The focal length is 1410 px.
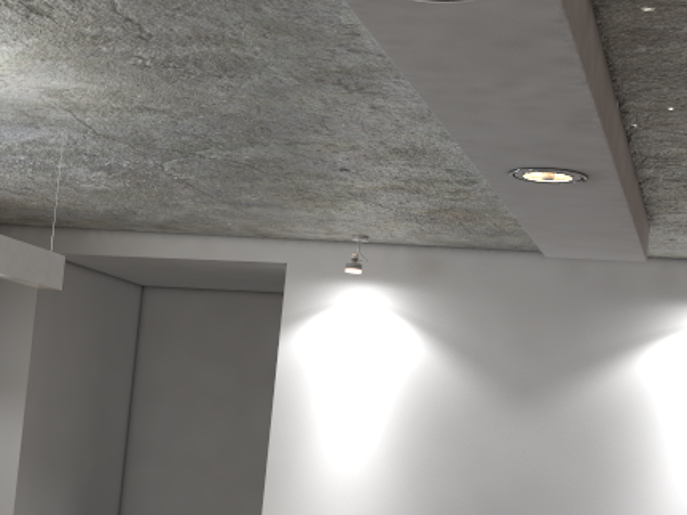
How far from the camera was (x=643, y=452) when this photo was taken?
619cm

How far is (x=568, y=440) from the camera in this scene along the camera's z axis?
20.6 ft

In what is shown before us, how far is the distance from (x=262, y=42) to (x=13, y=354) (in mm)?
4042

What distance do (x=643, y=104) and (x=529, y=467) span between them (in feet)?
9.61

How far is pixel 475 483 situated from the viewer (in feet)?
20.8

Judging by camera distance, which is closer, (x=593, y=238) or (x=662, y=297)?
(x=593, y=238)

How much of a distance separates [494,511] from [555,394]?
57 centimetres

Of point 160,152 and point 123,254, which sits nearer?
point 160,152

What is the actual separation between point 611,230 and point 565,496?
184 centimetres

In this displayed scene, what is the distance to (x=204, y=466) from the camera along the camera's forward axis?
808cm

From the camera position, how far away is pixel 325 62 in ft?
11.4

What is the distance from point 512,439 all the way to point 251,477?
7.03 ft

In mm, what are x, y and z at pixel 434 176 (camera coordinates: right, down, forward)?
(297, -268, 4838)

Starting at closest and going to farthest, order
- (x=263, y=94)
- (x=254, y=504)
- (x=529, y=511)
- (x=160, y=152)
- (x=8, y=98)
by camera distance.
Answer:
(x=263, y=94), (x=8, y=98), (x=160, y=152), (x=529, y=511), (x=254, y=504)

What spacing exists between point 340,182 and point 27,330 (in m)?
2.53

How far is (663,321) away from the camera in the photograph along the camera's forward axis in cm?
625

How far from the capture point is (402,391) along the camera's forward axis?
21.3 feet

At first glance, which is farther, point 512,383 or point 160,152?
point 512,383

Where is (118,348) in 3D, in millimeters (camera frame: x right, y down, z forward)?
(-1285, 518, 8029)

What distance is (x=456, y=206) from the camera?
5415mm

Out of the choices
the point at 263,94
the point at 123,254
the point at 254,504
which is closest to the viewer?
the point at 263,94

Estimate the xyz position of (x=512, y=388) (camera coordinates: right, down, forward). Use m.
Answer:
(0.74, 0.58, 6.36)

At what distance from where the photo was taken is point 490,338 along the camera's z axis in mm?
6418
